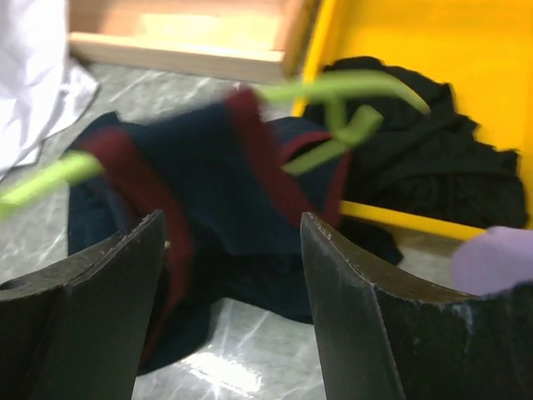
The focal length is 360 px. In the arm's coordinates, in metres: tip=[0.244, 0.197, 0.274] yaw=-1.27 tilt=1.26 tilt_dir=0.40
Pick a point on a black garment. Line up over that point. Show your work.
Black garment: pixel (425, 167)
Spot straight below the gripper: (312, 281)
Error right in the picture ≈ 0.118 m
Error up in the picture ≈ 0.098 m
Picture right, in the arm's axes = (cos(yaw), sin(yaw)) = (cos(-1.27), sin(-1.27)) = (0.296, -0.955)
Picture up, in the arm's axes = (-sin(yaw), cos(yaw)) = (0.955, 0.296)
Move = error right × picture right + error up × picture up = 0.118 × (0.296, -0.955) + 0.098 × (0.955, 0.296) = (0.129, -0.084) m
Goal = tip + move = (0.244, 0.197) + (0.129, -0.084) = (0.373, 0.113) m
Length of the move = √(0.129² + (-0.084)²) = 0.154 m
Lined up to begin with (within 0.02 m)? 0.154 ≥ 0.02, so no
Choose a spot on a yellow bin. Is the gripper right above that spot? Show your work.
Yellow bin: pixel (450, 18)
Spot straight below the gripper: (312, 281)
Error right in the picture ≈ 0.188 m
Error up in the picture ≈ 0.305 m
Picture right, in the arm's axes = (cos(yaw), sin(yaw)) = (cos(-1.27), sin(-1.27)) = (0.296, -0.955)
Picture up, in the arm's axes = (-sin(yaw), cos(yaw)) = (0.955, 0.296)
Move = error right × picture right + error up × picture up = 0.188 × (0.296, -0.955) + 0.305 × (0.955, 0.296) = (0.347, -0.089) m
Goal = tip + move = (0.244, 0.197) + (0.347, -0.089) = (0.591, 0.108) m
Length of the move = √(0.347² + (-0.089)²) = 0.358 m
Lined up (within 0.02 m)? 0.358 ≥ 0.02, so no
